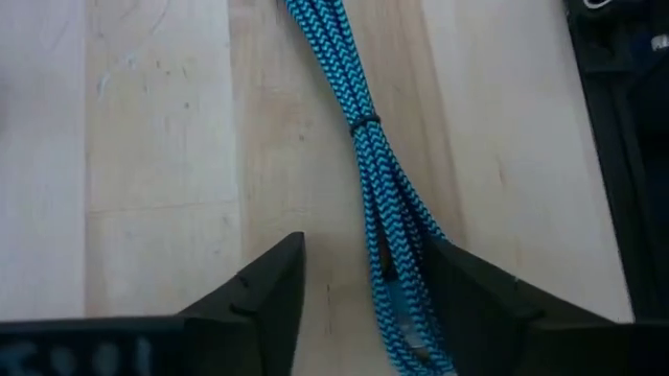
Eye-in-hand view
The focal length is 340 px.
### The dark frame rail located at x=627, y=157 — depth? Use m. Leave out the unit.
0.135

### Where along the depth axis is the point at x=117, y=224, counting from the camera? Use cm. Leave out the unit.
10.1

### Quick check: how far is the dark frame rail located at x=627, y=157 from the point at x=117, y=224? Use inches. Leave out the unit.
7.4

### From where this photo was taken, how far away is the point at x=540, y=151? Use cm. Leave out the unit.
13.1

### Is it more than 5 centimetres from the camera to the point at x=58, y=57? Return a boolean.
true

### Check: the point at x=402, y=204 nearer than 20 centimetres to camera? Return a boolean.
true

